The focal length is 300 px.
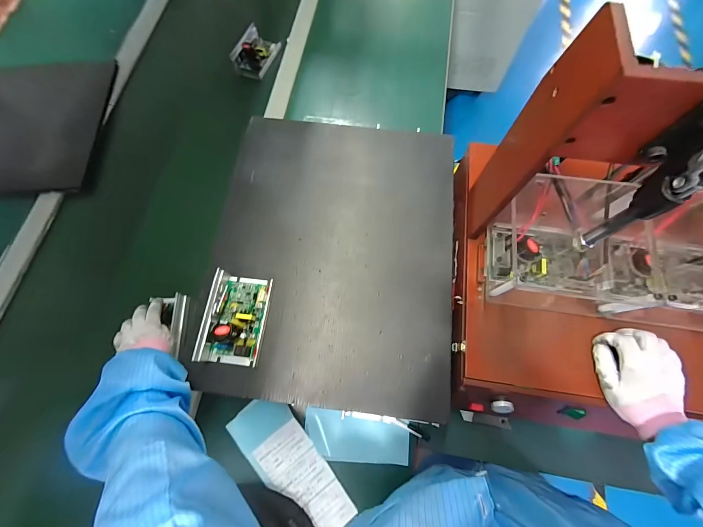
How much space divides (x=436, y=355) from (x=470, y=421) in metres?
0.192

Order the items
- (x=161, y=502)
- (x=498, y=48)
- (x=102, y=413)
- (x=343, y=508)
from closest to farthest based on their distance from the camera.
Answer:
(x=161, y=502) → (x=102, y=413) → (x=343, y=508) → (x=498, y=48)

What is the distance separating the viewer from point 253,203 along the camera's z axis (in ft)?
1.692

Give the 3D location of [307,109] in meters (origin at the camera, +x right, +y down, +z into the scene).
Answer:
(-0.110, -0.382, 0.734)

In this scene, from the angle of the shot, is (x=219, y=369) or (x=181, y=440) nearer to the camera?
(x=181, y=440)

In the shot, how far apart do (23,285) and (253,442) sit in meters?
0.623

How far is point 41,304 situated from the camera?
667 mm

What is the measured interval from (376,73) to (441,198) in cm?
44.7

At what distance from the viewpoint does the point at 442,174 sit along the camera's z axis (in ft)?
1.752

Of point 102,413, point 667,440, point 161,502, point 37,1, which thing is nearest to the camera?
point 161,502

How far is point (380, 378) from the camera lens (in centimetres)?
43.1

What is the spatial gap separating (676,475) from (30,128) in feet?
5.106

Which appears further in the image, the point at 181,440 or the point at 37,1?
the point at 37,1

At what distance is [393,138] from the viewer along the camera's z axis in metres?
0.568

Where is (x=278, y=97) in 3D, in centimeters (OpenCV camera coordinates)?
(-18.5, -42.3, 75.2)

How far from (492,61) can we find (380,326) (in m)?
1.516

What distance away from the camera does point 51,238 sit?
68.0 centimetres

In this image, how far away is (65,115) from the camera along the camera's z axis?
95.3 cm

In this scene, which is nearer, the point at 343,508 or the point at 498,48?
the point at 343,508

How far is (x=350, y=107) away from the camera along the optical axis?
75.2cm

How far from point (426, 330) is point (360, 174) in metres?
0.305

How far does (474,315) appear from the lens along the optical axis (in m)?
0.435

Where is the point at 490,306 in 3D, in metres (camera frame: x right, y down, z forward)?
(0.200, 0.062, 0.425)
